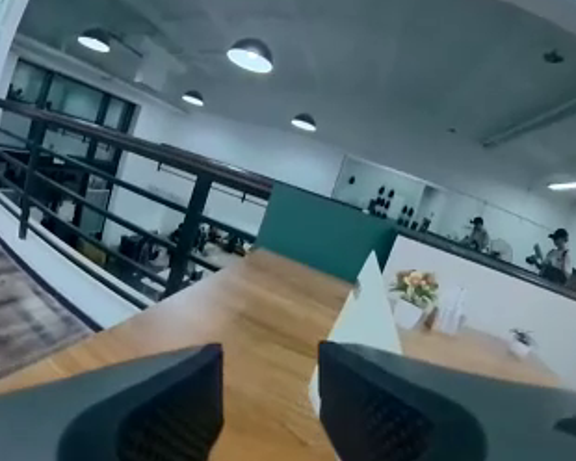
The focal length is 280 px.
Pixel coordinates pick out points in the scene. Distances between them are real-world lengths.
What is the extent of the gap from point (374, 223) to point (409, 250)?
0.14 m

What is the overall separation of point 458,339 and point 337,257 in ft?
1.43

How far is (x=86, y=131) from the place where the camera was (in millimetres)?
1232

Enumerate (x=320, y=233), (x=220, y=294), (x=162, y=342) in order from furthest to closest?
(x=320, y=233), (x=220, y=294), (x=162, y=342)

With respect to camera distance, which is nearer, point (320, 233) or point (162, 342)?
point (162, 342)

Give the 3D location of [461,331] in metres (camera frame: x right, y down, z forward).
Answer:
(0.520, 0.309, 0.754)

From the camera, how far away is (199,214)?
44.14 inches

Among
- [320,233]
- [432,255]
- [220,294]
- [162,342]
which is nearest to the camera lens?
[162,342]

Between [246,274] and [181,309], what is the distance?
0.26 metres

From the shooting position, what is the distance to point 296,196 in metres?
0.96

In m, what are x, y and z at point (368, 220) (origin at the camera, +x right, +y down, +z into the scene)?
(0.264, -0.031, 0.897)

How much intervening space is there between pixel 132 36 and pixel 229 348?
5.73m

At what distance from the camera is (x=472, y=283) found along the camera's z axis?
2.614 ft

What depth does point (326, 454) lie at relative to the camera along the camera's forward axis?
264mm

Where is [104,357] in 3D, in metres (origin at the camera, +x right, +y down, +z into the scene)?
(-0.213, 0.155, 0.281)

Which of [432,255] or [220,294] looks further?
[432,255]

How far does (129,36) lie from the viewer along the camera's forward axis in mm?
3892

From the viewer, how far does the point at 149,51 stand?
4.12 meters

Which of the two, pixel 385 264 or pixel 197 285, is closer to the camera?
pixel 197 285

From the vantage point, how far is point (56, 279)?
128.7 cm

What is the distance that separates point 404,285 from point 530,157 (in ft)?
21.07

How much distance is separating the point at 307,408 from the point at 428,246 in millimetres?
656

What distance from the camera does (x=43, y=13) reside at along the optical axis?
9.700 feet
